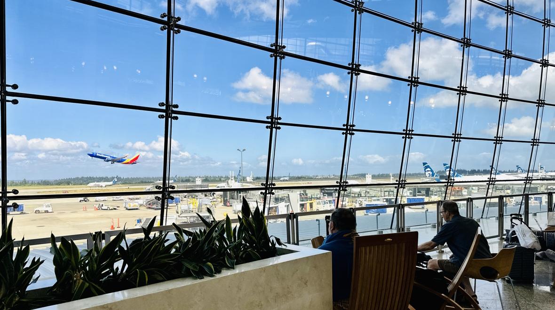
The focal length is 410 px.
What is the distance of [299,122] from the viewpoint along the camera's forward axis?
6312mm

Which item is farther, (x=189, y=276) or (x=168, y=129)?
(x=168, y=129)

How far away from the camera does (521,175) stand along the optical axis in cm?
1015

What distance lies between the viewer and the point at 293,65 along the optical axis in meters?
6.25

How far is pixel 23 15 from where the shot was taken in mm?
4215

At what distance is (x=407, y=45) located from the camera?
7828 millimetres

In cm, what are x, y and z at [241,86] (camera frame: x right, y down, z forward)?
(-52, -99, 591)

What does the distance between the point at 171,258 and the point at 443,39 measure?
810cm

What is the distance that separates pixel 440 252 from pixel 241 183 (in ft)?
10.3

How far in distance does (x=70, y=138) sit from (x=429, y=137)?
6471 millimetres

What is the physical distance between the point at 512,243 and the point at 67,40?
6014 mm

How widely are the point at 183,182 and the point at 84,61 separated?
183 cm

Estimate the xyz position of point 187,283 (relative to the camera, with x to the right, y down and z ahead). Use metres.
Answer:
(-0.37, 0.53, 1.70)

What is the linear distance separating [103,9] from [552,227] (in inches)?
278

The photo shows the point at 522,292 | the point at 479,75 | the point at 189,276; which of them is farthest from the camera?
the point at 479,75

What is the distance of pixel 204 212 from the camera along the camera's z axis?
5.47 metres

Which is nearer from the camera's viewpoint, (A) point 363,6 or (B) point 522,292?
(B) point 522,292

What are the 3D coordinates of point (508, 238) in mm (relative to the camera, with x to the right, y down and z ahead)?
(3241, 1171, 5754)

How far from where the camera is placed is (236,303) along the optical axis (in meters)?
1.83

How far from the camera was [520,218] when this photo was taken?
5645mm

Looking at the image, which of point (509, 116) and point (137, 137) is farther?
point (509, 116)

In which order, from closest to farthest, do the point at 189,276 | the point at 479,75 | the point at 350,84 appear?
the point at 189,276 < the point at 350,84 < the point at 479,75

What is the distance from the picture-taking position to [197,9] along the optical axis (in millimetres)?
5363
